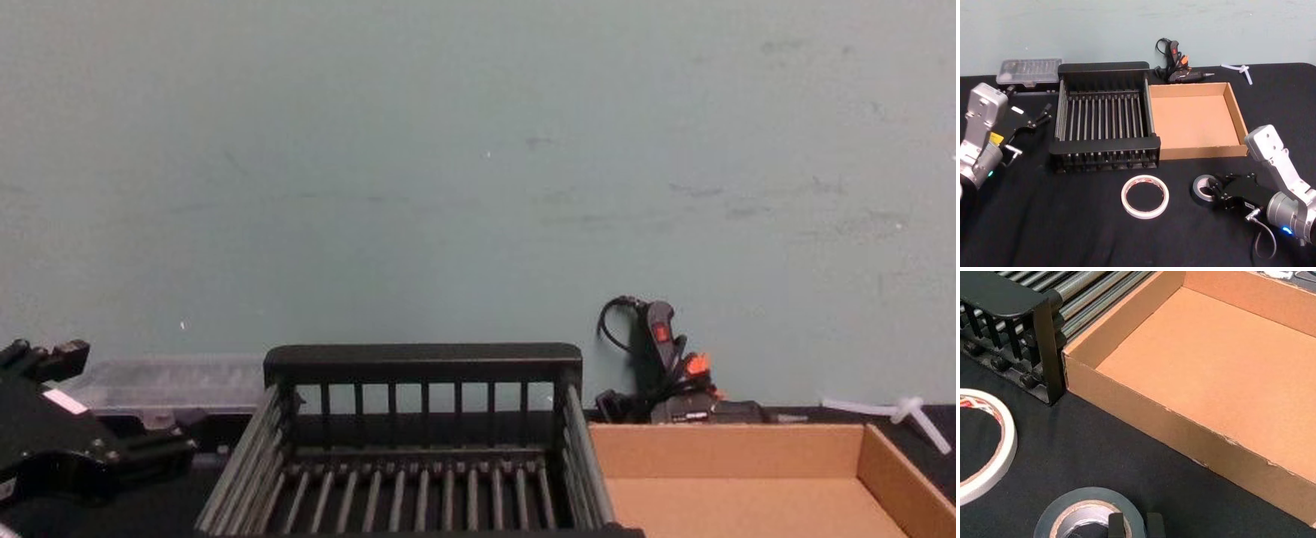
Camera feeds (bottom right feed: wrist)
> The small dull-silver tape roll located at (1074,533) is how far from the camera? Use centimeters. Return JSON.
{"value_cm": 18.1}
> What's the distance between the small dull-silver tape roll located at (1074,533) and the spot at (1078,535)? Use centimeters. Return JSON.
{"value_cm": 0.2}
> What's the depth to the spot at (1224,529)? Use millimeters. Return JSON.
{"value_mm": 193}
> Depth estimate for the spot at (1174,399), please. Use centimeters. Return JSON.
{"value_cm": 25.8}
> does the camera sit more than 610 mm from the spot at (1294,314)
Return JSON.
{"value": false}
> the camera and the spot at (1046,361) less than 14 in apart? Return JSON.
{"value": true}
